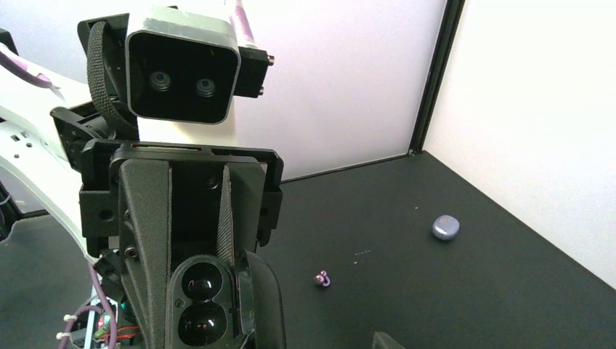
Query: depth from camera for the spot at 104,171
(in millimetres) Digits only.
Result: 152
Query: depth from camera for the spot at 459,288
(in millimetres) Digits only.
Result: 542
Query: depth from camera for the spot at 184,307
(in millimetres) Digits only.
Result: 112
